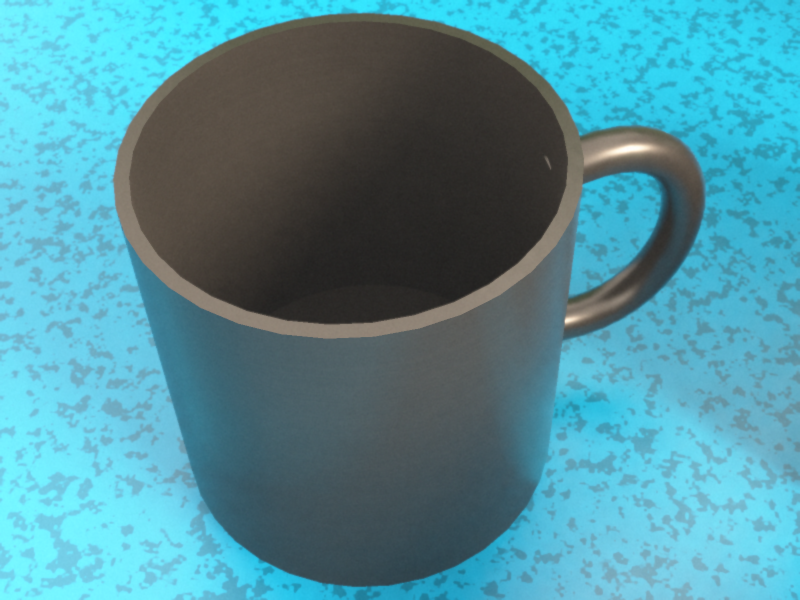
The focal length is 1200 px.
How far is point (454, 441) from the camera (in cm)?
23.2
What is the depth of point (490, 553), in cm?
27.3
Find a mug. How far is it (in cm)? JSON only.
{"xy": [372, 228], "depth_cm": 30.5}
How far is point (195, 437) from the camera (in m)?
0.25
